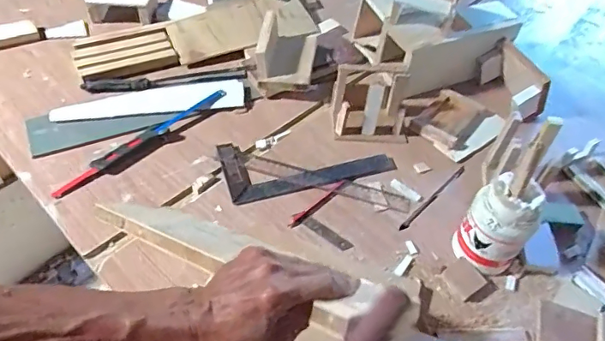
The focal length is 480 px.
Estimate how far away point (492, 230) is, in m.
0.568
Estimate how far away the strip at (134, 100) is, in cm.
79.9
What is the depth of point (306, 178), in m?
0.735
